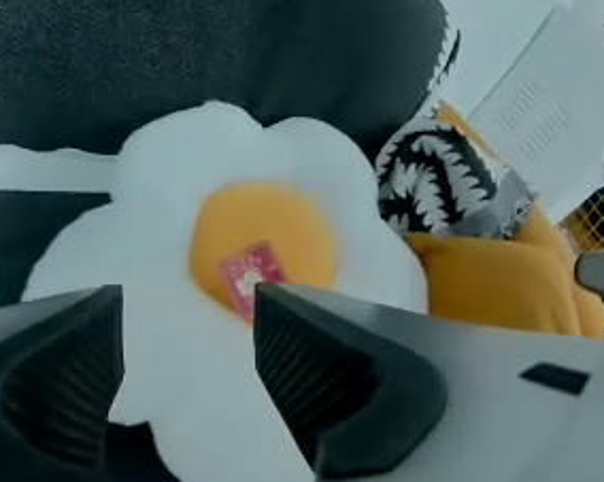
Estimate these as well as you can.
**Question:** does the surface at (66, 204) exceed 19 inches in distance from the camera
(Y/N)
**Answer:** N.

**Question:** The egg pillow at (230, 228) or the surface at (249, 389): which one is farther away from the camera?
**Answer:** egg pillow at (230, 228)

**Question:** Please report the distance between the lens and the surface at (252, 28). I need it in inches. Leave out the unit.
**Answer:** 8.9

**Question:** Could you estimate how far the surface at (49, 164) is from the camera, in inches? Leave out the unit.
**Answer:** 8.3

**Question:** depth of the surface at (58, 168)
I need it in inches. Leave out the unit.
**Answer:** 8.4

